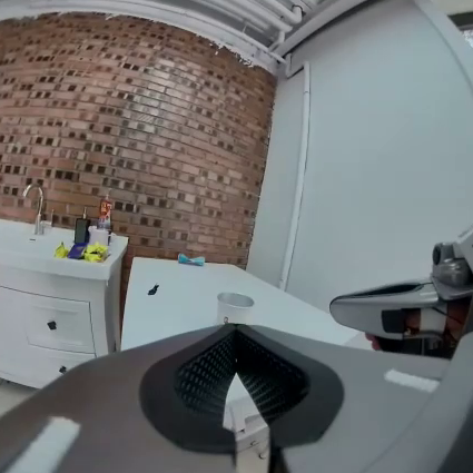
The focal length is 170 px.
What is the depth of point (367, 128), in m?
0.576
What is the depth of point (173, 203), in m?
0.963
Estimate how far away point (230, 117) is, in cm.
104.3
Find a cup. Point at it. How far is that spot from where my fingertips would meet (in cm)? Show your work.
Where the fingertips would meet: pixel (246, 317), depth ≈ 11.0 cm
Cup: pixel (233, 306), depth ≈ 28.8 cm
Forward = object depth − fingertip depth = 28.8 − 11.0 = 17.8 cm
Right of the fingertips ≈ -1.0 cm
Down from the fingertips ≈ 6.5 cm
Distance = √(forward² + right² + down²) = √(17.8² + (-1.0)² + 6.5²) = 19.0 cm
